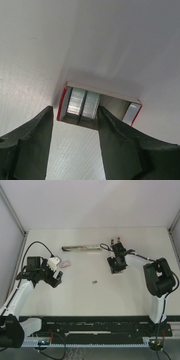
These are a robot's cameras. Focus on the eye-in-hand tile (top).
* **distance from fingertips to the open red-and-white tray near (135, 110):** 5.6 cm
